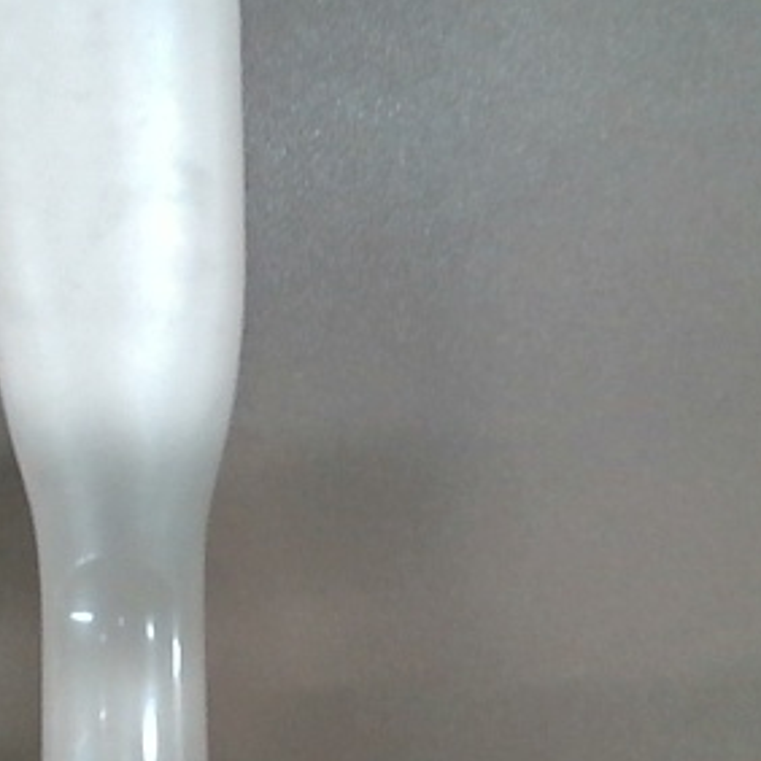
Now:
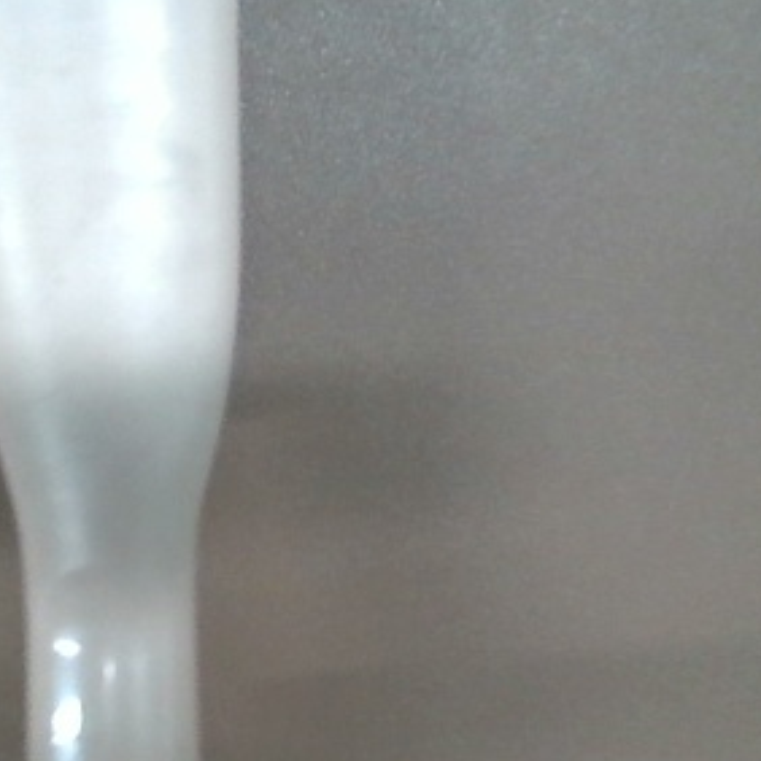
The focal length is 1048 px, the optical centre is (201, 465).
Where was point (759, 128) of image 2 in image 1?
[750, 472]
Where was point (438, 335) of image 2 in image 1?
[464, 649]
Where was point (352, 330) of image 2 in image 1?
[385, 644]
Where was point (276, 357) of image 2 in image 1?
[316, 667]
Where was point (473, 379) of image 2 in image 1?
[496, 687]
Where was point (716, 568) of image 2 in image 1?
out of view
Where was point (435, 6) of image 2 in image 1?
[460, 368]
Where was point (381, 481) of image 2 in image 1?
out of view
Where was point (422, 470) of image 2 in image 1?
out of view
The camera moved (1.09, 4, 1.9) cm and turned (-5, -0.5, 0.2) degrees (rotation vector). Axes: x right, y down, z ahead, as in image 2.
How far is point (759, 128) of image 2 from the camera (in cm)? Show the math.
Match in image 1: (750, 472)
Lens distortion: small
Without the rotation = (750, 472) rotated by (5, 0.5, -0.2) degrees = (763, 378)
Disparity in y = 378 - 128 = 250 px
Pixels from centre = 378 - 465 = -87 px
Depth = (focal length · move down - pixels from centre · move ahead) / disparity = (1048 · 4 - (-87) · 1.9) / 250 = (4192 - (-165.3)) / 250 = 4357.3 / 250 = 17.4 cm
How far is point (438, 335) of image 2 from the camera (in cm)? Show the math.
Match in image 1: (464, 649)
Lens distortion: small
Without the rotation = (464, 649) rotated by (5, 0.5, -0.2) degrees = (471, 555)
Disparity in y = 555 - 335 = 220 px
Pixels from centre = 555 - 465 = 90 px
Depth = (focal length · move down - pixels from centre · move ahead) / disparity = (1048 · 4 - 90 · 1.9) / 220 = (4192 - 171) / 220 = 4021 / 220 = 18.3 cm
